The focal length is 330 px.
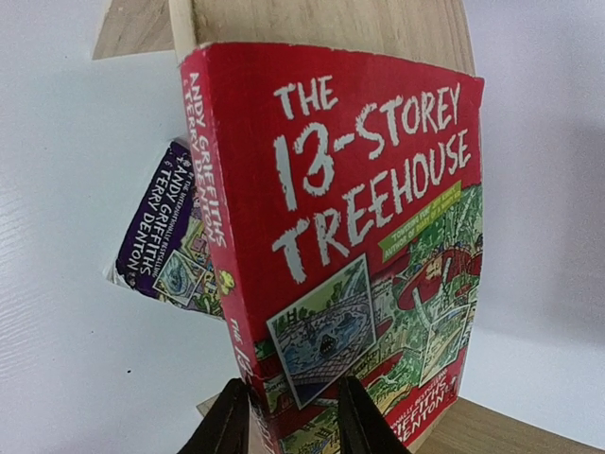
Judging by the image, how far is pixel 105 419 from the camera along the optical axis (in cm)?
25.7

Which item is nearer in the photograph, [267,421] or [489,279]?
[267,421]

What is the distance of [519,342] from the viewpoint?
0.368m

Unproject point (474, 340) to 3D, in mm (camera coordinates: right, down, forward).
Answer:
(274, 173, 429)

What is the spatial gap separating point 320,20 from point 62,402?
0.361m

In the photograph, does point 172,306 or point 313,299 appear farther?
point 172,306

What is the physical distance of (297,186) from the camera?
0.077 meters

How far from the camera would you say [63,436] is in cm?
22.6

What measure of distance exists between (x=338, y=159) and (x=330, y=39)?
49mm

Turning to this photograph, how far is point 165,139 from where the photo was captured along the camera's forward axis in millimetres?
271

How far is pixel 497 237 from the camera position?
36.2cm

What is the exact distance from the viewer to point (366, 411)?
0.071 m

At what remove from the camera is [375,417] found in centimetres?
6.8

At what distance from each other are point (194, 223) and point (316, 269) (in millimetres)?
217

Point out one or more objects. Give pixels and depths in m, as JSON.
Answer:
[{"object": "red book", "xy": [350, 246], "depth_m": 0.091}]

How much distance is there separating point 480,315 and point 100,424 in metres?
0.504

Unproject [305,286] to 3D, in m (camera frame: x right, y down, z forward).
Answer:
(0.003, 0.015, 0.084)

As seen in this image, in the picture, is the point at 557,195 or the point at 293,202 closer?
the point at 293,202
